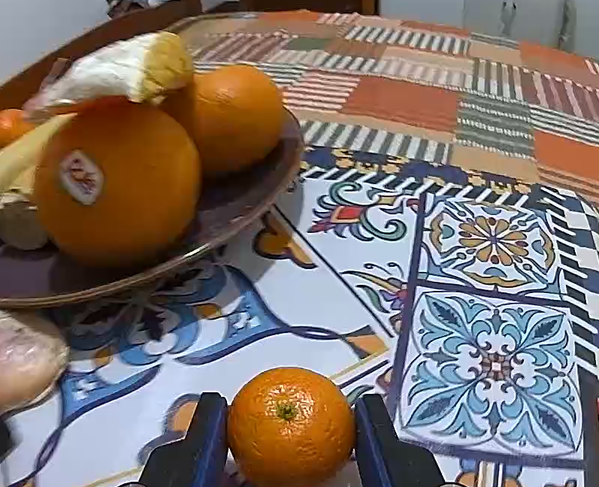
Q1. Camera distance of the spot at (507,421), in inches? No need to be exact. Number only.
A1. 5

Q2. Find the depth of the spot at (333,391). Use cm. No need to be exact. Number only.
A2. 11

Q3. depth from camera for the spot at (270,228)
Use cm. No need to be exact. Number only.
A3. 21

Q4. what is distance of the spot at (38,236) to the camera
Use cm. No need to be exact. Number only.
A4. 18

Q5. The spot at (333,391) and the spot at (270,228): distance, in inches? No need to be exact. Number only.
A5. 4

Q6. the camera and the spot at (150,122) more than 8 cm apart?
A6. yes

